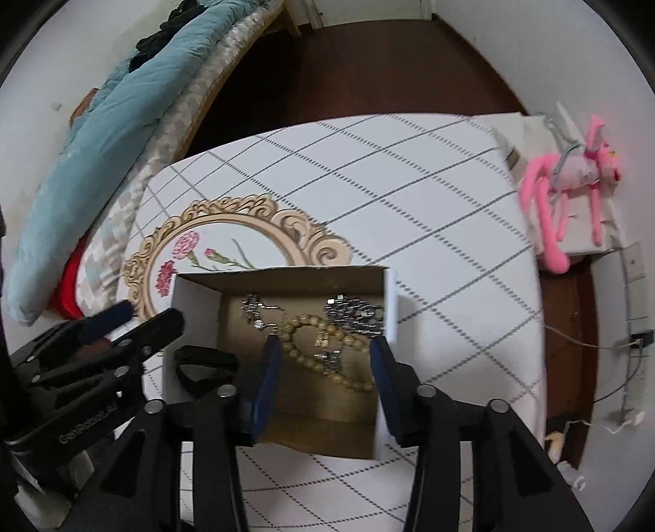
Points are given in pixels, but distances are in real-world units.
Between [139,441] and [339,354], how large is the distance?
17.3cm

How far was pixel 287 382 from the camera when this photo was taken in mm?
214

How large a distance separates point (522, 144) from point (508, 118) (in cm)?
8.6

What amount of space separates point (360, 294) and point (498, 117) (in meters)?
0.67

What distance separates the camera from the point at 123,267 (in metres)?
0.33

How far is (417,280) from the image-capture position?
0.688ft

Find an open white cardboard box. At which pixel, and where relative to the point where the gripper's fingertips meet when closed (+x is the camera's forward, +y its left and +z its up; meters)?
(391, 303), offset (0.013, -0.037, 0.022)

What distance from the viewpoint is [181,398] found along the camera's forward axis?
18.1cm

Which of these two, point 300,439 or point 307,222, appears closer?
point 300,439

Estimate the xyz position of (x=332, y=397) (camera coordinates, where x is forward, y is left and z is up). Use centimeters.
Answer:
(20.1, -0.6, -10.3)

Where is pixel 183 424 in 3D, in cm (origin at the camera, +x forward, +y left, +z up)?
(6.5, 4.8, -4.9)

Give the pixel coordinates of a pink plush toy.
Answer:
(573, 180)

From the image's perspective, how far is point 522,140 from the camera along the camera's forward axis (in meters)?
0.44

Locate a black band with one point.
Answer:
(205, 368)

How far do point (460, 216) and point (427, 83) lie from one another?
1073 mm

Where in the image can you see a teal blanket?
[107, 123]

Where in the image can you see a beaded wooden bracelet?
(311, 364)

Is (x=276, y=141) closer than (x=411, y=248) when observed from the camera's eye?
No

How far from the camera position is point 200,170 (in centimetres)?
32.7

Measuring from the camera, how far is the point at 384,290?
0.642 ft

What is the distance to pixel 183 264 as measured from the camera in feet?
0.94
